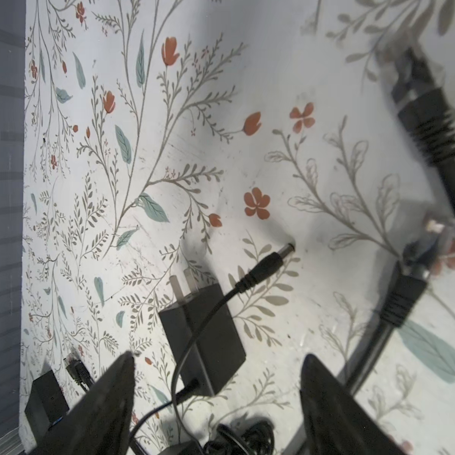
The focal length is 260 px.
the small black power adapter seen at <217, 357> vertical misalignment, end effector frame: 4.2 cm down.
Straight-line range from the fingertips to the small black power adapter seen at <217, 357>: 5.4 cm.
